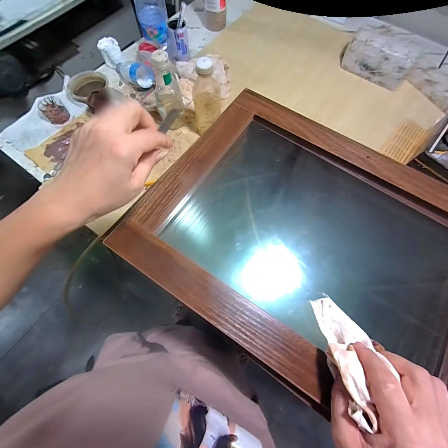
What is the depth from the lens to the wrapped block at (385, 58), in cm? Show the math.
Opposite edges: (349, 42), (409, 72)
True size parallel to the image plane ≈ 23.9 cm
Size in the image = sqrt((409 - 349)^2 + (72 - 42)^2) = 67 px
Focal length ≈ 220 px
Distance = focal length * true size / size in the image = 220 * 23.9 / 67 = 78.5 cm
